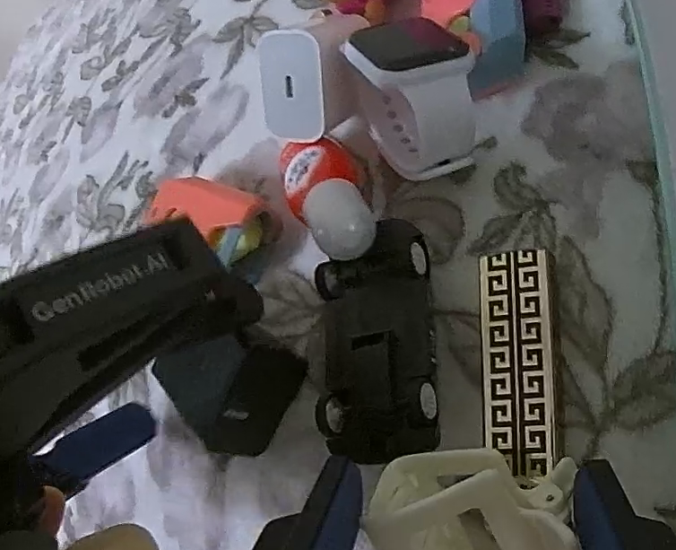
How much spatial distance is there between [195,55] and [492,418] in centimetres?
28.7

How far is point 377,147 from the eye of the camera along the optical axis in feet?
0.657

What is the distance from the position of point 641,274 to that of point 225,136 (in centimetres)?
20.6

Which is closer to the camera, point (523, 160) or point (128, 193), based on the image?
point (523, 160)

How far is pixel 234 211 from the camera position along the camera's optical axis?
0.215m

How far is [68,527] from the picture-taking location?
0.869 ft

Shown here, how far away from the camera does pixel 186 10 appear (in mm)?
360

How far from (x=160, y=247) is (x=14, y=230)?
1.208 ft

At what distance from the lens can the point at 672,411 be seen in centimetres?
12.4

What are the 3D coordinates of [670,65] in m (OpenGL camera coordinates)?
(0.105, 0.073, -0.149)

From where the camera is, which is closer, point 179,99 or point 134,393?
point 134,393

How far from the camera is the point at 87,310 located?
125mm

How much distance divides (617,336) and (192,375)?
0.141 metres

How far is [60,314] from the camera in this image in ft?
0.394

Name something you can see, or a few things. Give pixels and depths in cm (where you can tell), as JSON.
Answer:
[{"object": "gold-and-black patterned strip", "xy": [520, 358], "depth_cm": 14.3}, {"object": "teal-rimmed white tray", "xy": [668, 232]}, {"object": "black toy car", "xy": [377, 358], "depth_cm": 15.9}, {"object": "white smartwatch", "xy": [417, 89], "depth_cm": 15.6}]

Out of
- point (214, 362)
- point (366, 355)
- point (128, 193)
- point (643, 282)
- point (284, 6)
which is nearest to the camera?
point (643, 282)

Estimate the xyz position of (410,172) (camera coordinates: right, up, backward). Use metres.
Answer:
(0.024, 0.035, -0.186)

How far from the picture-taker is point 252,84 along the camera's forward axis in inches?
10.75
